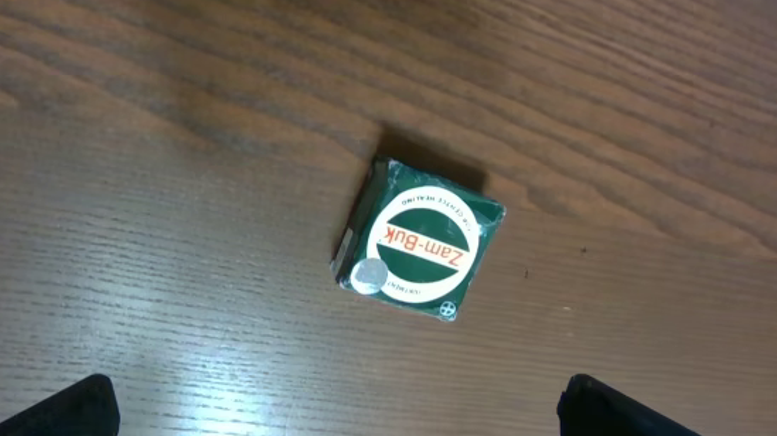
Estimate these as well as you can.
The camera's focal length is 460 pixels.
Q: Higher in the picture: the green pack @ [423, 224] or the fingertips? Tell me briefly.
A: In the picture, the green pack @ [423, 224] appears higher than the fingertips.
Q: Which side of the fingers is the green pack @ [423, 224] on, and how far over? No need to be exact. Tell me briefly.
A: 4 centimetres right or so.
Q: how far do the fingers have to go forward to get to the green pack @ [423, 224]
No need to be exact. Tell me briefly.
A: Approximately 12 centimetres.
